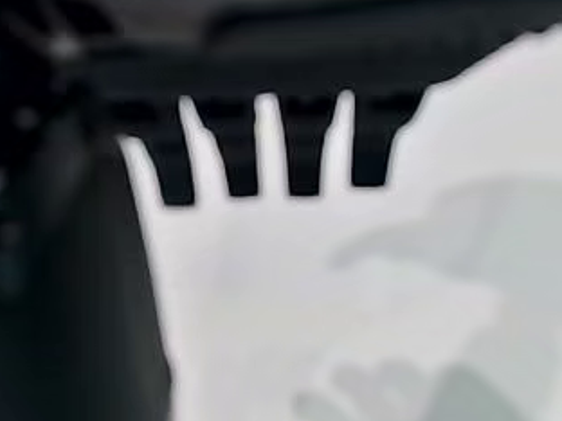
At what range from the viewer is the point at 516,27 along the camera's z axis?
6.3 cm

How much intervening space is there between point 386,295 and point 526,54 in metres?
0.194

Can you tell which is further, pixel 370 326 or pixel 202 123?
pixel 370 326

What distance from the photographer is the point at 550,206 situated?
296 mm

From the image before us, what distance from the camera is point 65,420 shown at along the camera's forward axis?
67 mm

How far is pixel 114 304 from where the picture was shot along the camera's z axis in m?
0.075

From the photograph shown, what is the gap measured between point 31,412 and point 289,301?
29.8cm

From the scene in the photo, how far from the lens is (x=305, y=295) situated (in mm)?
351

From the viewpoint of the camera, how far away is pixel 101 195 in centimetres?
7.2

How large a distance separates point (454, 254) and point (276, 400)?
0.441ft

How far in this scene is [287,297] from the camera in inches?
14.16

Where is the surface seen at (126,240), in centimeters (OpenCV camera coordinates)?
(-2.3, 0.4, 8.0)

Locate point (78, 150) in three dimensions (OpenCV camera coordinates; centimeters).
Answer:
(-2.4, -0.7, 6.6)

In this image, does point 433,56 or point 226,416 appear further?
point 226,416

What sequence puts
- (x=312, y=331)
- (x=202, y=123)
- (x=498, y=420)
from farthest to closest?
(x=312, y=331) → (x=498, y=420) → (x=202, y=123)

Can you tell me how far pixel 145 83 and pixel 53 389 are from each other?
0.038 m

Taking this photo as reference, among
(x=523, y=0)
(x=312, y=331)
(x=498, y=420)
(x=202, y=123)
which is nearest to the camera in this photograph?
(x=523, y=0)

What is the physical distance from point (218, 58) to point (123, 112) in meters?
0.026

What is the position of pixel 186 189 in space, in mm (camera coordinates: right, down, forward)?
(-22, -5, 127)

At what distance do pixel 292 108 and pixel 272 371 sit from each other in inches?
10.22

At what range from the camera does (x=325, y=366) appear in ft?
1.038

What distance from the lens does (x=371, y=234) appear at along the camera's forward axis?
1.148 feet

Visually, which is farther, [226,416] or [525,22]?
[226,416]
